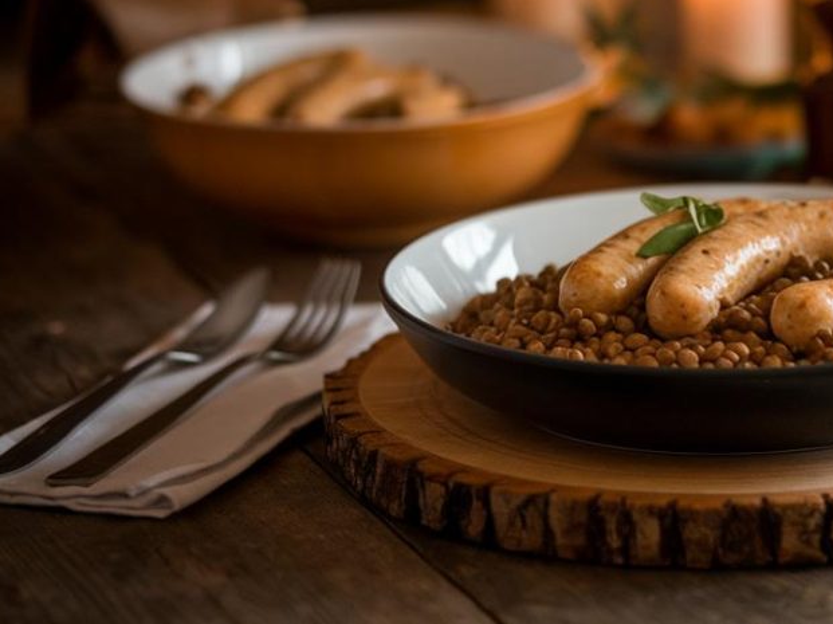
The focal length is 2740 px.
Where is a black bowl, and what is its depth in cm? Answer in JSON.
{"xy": [741, 392], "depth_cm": 96.5}
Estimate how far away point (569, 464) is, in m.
1.004
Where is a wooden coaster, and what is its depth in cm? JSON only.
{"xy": [722, 494], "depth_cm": 97.7}
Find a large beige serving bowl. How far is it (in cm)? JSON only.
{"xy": [369, 153], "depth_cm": 131.4}
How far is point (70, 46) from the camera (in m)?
1.564
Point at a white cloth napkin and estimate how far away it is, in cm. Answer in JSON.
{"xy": [191, 439], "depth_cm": 107.3}
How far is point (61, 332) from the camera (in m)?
1.252
